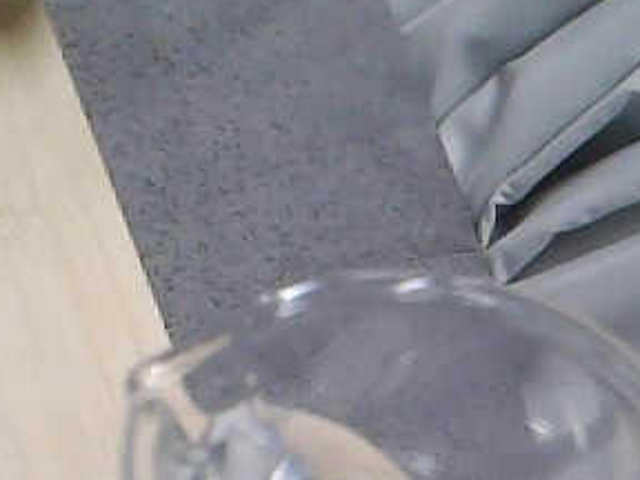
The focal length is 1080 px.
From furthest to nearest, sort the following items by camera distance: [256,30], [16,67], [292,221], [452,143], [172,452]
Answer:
1. [452,143]
2. [256,30]
3. [292,221]
4. [16,67]
5. [172,452]

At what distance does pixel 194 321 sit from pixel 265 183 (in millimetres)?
99

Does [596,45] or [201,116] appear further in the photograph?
[596,45]

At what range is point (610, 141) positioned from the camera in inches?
24.51

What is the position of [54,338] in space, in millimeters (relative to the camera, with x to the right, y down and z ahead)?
(-81, 31, 341)

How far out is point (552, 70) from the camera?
0.641 meters

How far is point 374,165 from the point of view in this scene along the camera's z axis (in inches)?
23.49

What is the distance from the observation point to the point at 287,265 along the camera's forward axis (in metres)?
0.492

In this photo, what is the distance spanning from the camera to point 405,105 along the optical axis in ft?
2.159

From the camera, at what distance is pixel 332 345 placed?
0.384 feet

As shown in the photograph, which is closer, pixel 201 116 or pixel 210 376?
pixel 210 376

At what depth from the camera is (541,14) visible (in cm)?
65.2

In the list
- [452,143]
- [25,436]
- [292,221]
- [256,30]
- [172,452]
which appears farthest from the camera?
[452,143]

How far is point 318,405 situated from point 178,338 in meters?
0.298

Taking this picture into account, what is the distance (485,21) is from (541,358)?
556 millimetres

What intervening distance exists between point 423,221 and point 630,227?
12.3 centimetres

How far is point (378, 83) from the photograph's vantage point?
2.103 feet

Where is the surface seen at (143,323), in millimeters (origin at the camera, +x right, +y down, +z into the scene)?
(-59, 28, 373)

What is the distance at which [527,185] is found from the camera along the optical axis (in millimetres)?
649

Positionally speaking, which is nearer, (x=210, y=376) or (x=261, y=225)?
(x=210, y=376)

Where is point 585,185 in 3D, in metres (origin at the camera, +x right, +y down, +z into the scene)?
(0.155, -0.032, 0.628)

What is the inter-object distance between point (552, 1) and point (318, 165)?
19.7 cm

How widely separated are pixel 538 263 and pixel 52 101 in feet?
1.201
